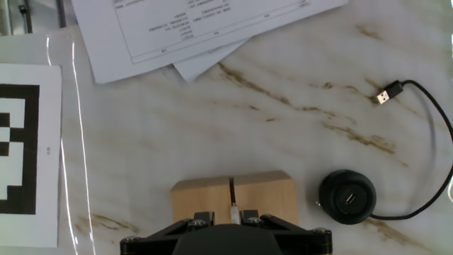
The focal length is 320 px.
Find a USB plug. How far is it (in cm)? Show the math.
Position in the image: (393, 88)
Edges: (377, 99), (401, 84)
Size in the image = sqrt((401 - 377)**2 + (99 - 84)**2) = 28 px
Physical size ~ 3.1 cm
Depth = focal length * physical size / size in the image = 320 * 3.1 / 28 = 35.4 cm
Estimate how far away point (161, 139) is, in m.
0.375
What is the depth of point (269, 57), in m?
0.376
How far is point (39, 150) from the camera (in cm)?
37.3
